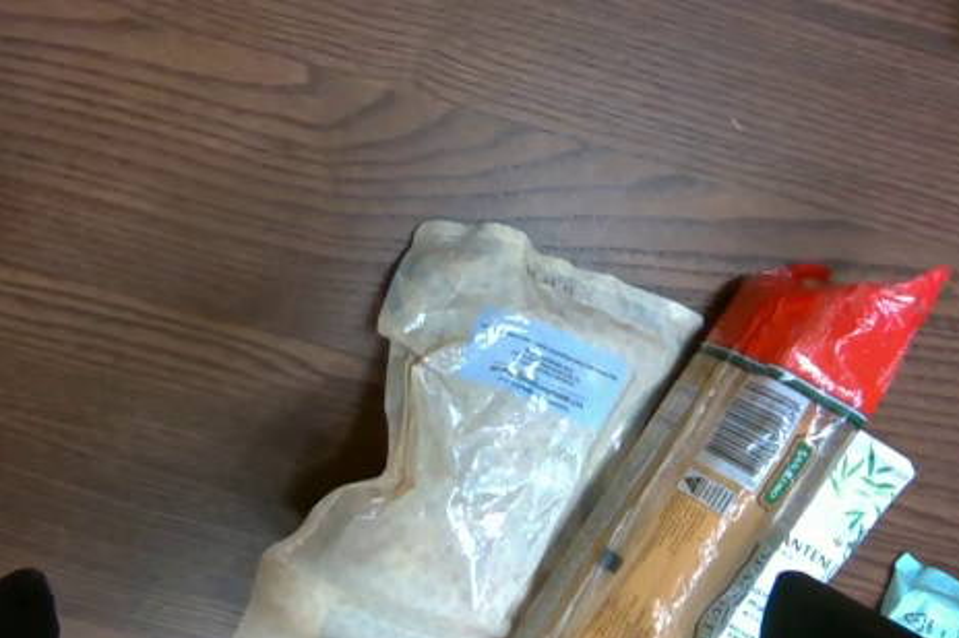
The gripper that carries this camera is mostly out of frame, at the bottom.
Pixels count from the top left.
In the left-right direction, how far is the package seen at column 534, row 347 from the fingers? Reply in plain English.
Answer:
Should be 5.8 centimeters right.
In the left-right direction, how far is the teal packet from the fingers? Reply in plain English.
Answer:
Should be 28.1 centimeters right.
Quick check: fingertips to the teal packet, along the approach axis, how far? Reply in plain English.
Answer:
Around 17.8 centimeters forward.
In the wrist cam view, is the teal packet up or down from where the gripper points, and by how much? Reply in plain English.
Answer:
Around 18.3 centimeters down, I think.
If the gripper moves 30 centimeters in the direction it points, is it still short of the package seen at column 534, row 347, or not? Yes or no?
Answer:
no
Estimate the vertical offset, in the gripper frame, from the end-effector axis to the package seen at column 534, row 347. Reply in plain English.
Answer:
Move 4.2 centimeters down.
